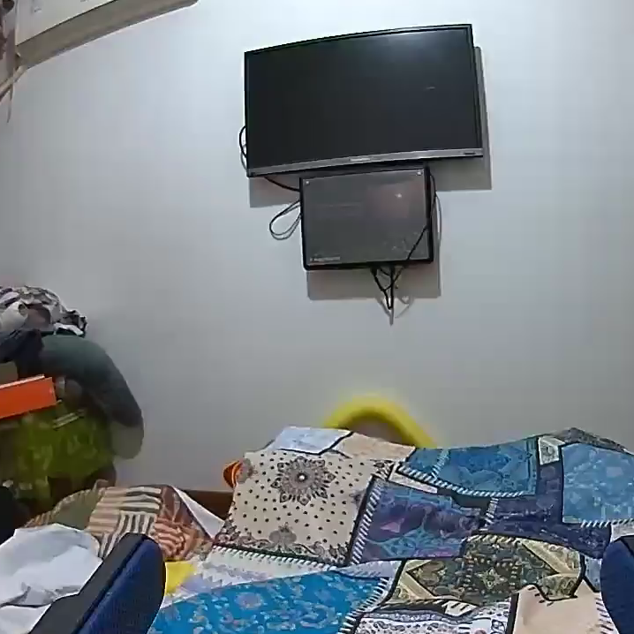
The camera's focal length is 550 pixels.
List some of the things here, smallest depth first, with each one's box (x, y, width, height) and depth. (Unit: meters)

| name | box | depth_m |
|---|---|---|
| black wall-mounted television | [245, 25, 239, 152] | 1.462 |
| small black monitor | [300, 166, 134, 103] | 1.553 |
| yellow curved object | [324, 395, 111, 52] | 1.754 |

